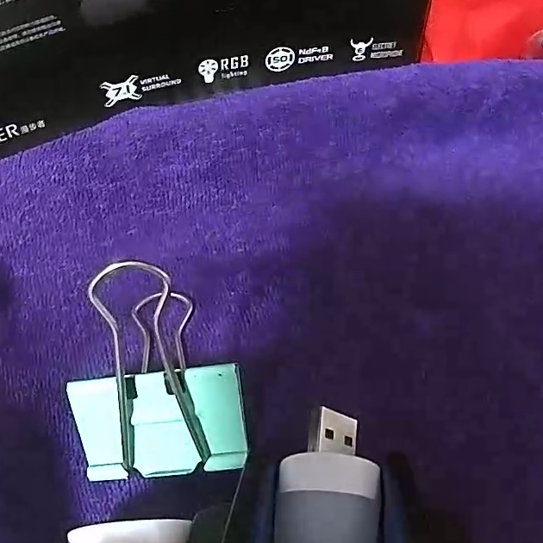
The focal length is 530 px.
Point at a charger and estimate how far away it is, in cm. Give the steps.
Position in the image: (327, 487)
Edges: (278, 483), (379, 491)
Size in pixels = sqrt((379 - 278)^2 + (491 - 483)^2) = 101 px
Actual size: about 2.1 cm
Distance from the camera = focal length * actual size / size in pixels = 530 * 2.1 / 101 = 11.0 cm
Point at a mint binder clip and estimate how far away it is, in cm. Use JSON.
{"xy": [173, 421], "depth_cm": 11.7}
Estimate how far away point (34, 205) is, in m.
0.134
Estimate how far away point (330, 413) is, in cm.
12.2
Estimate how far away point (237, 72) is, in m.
0.187
